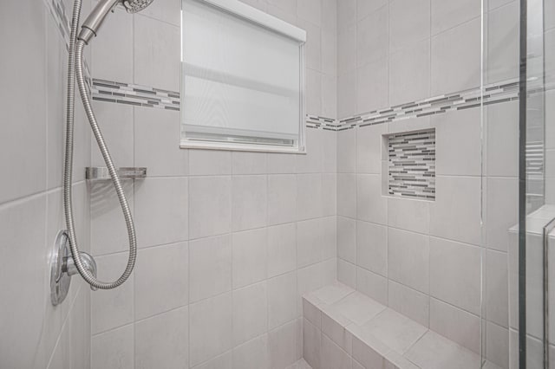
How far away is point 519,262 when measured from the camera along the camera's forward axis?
1.84 feet

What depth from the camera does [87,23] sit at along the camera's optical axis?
0.51m

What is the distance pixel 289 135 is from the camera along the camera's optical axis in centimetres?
156

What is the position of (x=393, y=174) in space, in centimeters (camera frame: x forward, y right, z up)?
(148, 75, 6)

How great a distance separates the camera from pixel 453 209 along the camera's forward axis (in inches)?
45.6

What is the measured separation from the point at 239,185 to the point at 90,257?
81cm

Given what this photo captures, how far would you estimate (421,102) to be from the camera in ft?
4.17

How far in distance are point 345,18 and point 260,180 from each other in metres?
1.36

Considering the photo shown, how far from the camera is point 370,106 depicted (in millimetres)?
1521

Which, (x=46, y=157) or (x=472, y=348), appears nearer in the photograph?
(x=46, y=157)

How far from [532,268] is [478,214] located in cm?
62

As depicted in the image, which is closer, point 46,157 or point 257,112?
point 46,157

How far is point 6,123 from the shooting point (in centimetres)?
27

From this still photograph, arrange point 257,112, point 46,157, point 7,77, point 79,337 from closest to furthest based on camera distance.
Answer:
point 7,77 < point 46,157 < point 79,337 < point 257,112

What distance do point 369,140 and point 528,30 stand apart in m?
0.96

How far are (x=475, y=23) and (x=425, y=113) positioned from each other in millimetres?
422

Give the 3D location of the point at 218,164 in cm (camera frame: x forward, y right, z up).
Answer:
(125, -32, 11)

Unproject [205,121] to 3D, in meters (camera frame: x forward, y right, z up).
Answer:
(1.24, -0.38, 0.34)

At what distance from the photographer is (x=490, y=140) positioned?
660 mm

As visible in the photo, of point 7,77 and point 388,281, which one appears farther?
point 388,281

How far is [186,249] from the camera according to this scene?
115 cm

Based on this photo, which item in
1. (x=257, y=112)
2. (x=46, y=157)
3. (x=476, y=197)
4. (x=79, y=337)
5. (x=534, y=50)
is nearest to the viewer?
(x=46, y=157)

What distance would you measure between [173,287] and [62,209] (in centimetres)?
76
